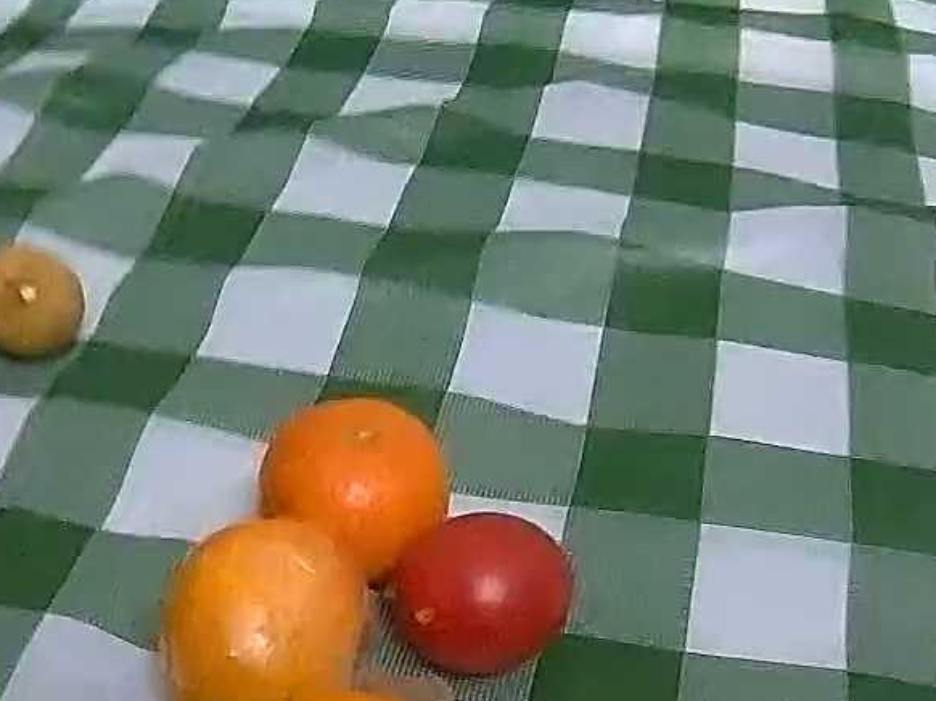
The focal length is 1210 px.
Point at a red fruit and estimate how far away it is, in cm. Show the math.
Position in the image: (480, 586)
Opposite edges: (407, 639), (559, 545)
Size in pixels = √((559 − 407)² + (639 − 545)²) = 179 px
Real size ≈ 3.3 cm
Depth = focal length × real size / size in pixels = 1210 × 3.3 / 179 = 22.3 cm
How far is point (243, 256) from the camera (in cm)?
30.8
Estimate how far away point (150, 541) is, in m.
0.245
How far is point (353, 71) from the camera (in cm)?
38.2
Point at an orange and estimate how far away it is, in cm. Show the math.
Position in the image: (362, 468)
Opposite edges: (280, 426), (433, 525)
Size in pixels = √((433 − 280)² + (525 − 426)²) = 182 px
Real size ≈ 3.6 cm
Depth = focal length × real size / size in pixels = 1210 × 3.6 / 182 = 23.9 cm
